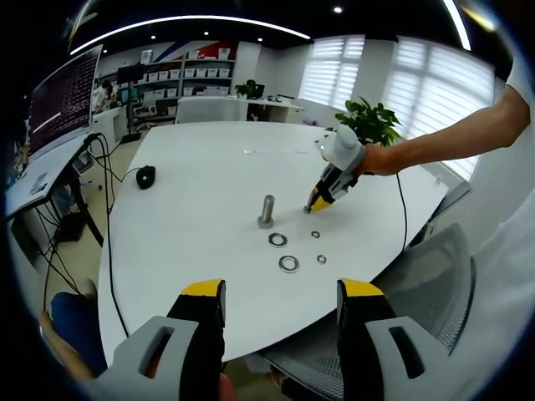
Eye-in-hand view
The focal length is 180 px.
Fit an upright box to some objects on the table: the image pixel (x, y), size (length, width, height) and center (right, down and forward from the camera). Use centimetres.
large silver bolt: [265, 220], [3.1, 1.5, 6.6], [-0.1, 2.6, 34.5] cm

